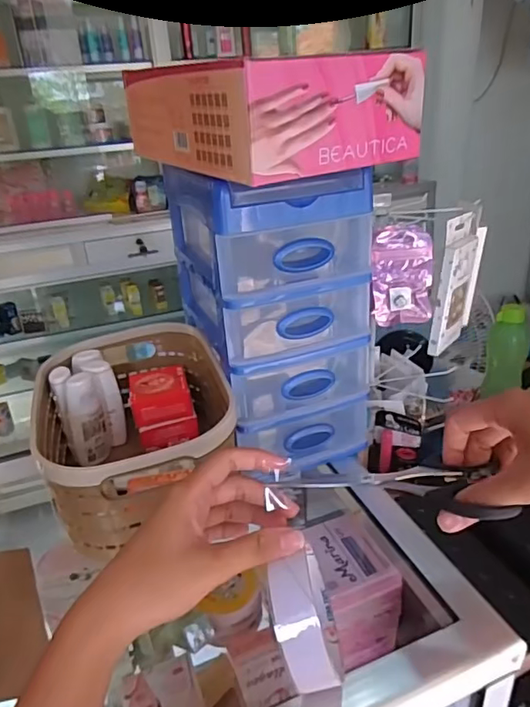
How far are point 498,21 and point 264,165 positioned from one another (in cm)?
235.7

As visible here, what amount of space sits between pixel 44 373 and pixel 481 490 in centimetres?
37.9

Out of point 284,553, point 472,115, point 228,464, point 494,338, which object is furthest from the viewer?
point 472,115

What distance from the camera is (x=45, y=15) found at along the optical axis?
1487 millimetres

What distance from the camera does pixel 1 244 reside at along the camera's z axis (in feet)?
5.247

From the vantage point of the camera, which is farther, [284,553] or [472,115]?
[472,115]

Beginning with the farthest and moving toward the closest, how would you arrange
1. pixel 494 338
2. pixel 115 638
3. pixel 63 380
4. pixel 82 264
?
pixel 82 264
pixel 494 338
pixel 63 380
pixel 115 638

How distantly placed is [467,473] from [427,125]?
84.35 inches

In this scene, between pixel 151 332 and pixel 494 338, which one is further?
pixel 494 338

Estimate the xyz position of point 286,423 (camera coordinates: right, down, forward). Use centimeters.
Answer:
(1.9, 6.3, 47.2)

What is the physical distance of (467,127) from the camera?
210.5 cm

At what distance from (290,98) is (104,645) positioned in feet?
1.023

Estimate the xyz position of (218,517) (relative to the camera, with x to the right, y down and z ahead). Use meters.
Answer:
(-0.031, 0.111, 0.358)

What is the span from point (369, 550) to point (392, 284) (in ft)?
0.846

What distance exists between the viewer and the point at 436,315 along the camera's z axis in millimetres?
554

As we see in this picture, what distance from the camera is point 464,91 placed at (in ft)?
6.858

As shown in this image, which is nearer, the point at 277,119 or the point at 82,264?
the point at 277,119

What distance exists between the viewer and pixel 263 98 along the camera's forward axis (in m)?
0.297

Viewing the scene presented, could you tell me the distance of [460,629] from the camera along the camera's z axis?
34.8 cm

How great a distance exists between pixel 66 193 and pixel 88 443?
4.671 ft

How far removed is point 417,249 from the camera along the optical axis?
525 mm

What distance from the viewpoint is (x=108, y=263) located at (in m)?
1.652

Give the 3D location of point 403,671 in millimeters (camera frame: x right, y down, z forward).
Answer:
(86, 197, 328)
